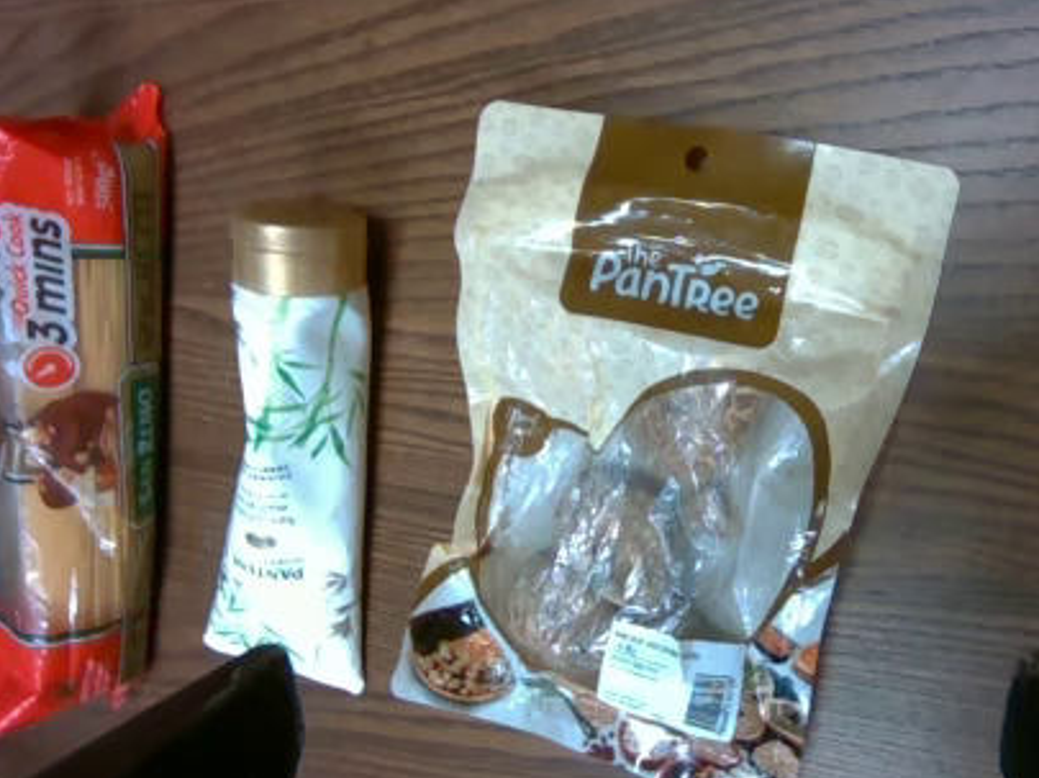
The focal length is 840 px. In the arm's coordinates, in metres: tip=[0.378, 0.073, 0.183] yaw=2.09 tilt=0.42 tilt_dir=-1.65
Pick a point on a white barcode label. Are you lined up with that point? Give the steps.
White barcode label: at (668, 679)
Going straight down, the gripper lands at: (846, 395)
Error right in the picture: about -0.053 m
Error up in the picture: about -0.100 m
Picture right, in the arm's axes = (cos(yaw), sin(yaw)) = (cos(2.09), sin(2.09)) = (-0.496, 0.868)
Picture up, in the arm's axes = (-sin(yaw), cos(yaw)) = (-0.868, -0.496)
Move = error right * picture right + error up * picture up = -0.053 * (-0.496, 0.868) + (-0.100) * (-0.868, -0.496) = (0.113, 0.004) m
Target = tip + move = (0.378, 0.073) + (0.113, 0.004) = (0.491, 0.077) m
Length of the move = sqrt(0.113^2 + 0.004^2) = 0.113 m
Lined up (within 0.02 m)? 0.113 >= 0.02, so no
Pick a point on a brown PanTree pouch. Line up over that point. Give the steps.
Brown PanTree pouch: at (701, 263)
Going straight down, the gripper lands at: (846, 395)
Error right in the picture: about -0.046 m
Error up in the picture: about 0.041 m
Picture right, in the arm's axes = (cos(yaw), sin(yaw)) = (cos(2.09), sin(2.09)) = (-0.496, 0.868)
Picture up, in the arm's axes = (-sin(yaw), cos(yaw)) = (-0.868, -0.496)
Move = error right * picture right + error up * picture up = -0.046 * (-0.496, 0.868) + 0.041 * (-0.868, -0.496) = (-0.013, -0.060) m
Target = tip + move = (0.378, 0.073) + (-0.013, -0.060) = (0.365, 0.013) m
Length of the move = sqrt((-0.013)^2 + (-0.060)^2) = 0.061 m
Already lined up (within 0.02 m)? 0.061 >= 0.02, so no
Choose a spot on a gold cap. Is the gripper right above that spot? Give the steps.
Gold cap: at (298, 237)
Going straight down, the gripper lands at: (846, 395)
Error right in the picture: about -0.187 m
Error up in the picture: about 0.048 m
Picture right, in the arm's axes = (cos(yaw), sin(yaw)) = (cos(2.09), sin(2.09)) = (-0.496, 0.868)
Picture up, in the arm's axes = (-sin(yaw), cos(yaw)) = (-0.868, -0.496)
Move = error right * picture right + error up * picture up = -0.187 * (-0.496, 0.868) + 0.048 * (-0.868, -0.496) = (0.051, -0.186) m
Target = tip + move = (0.378, 0.073) + (0.051, -0.186) = (0.429, -0.113) m
Length of the move = sqrt(0.051^2 + (-0.186)^2) = 0.193 m
Lined up (within 0.02 m)? 0.193 >= 0.02, so no
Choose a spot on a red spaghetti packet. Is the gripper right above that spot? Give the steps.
Red spaghetti packet: at (57, 175)
Going straight down, the gripper lands at: (846, 395)
Error right in the picture: about -0.304 m
Error up in the picture: about 0.071 m
Picture right, in the arm's axes = (cos(yaw), sin(yaw)) = (cos(2.09), sin(2.09)) = (-0.496, 0.868)
Picture up, in the arm's axes = (-sin(yaw), cos(yaw)) = (-0.868, -0.496)
Move = error right * picture right + error up * picture up = -0.304 * (-0.496, 0.868) + 0.071 * (-0.868, -0.496) = (0.089, -0.299) m
Target = tip + move = (0.378, 0.073) + (0.089, -0.299) = (0.467, -0.226) m
Length of the move = sqrt(0.089^2 + (-0.299)^2) = 0.312 m
Lined up (within 0.02 m)? 0.312 >= 0.02, so no
